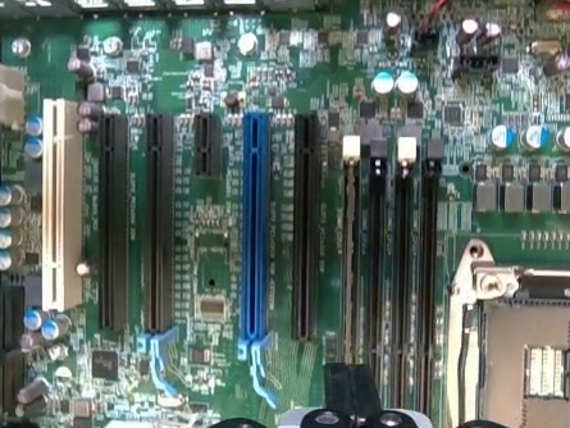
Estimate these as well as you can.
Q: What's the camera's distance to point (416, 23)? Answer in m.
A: Roughly 0.195 m.
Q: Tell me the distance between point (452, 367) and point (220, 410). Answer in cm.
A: Roughly 9.8 cm.
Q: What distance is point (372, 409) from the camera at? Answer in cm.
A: Roughly 11.1 cm.
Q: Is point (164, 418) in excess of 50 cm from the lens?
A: Nope.
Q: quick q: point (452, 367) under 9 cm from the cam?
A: Nope.
